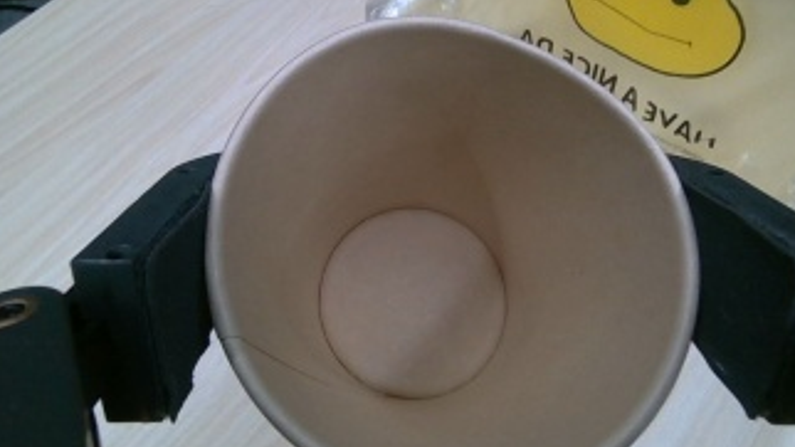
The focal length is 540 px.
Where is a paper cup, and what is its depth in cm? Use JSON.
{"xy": [418, 295], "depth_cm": 14.5}
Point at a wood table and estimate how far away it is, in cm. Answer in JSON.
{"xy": [97, 72], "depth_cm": 37.2}
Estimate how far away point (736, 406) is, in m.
0.27
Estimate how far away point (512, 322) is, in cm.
13.3
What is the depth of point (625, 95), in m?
0.31
